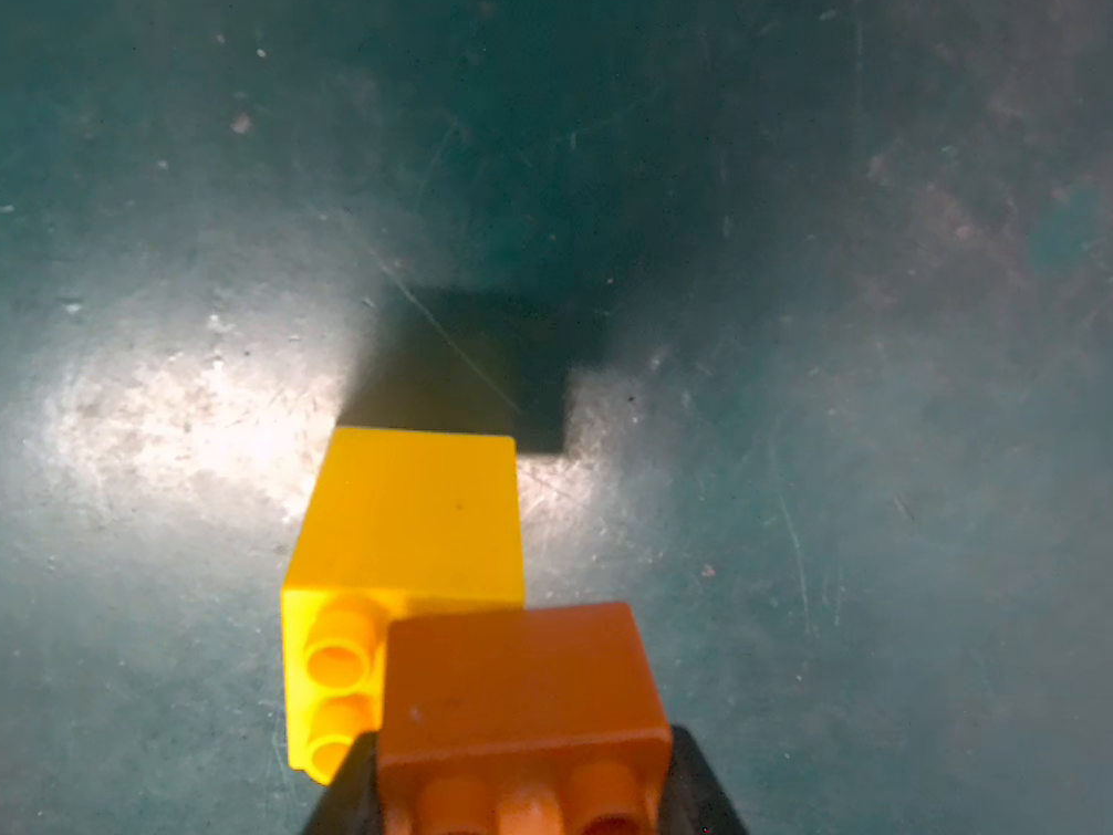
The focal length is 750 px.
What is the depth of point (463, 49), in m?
0.107
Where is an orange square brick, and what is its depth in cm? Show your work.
Location: (526, 728)
Edges: (383, 804), (661, 784)
Size in the image = sqrt((661 - 383)^2 + (804 - 784)^2) = 279 px
Actual size: about 2.8 cm
Depth = focal length * actual size / size in the image = 750 * 2.8 / 279 = 7.5 cm
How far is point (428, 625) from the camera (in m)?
0.086
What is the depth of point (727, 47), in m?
0.109
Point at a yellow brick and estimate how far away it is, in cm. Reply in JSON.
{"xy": [408, 543], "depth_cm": 10.4}
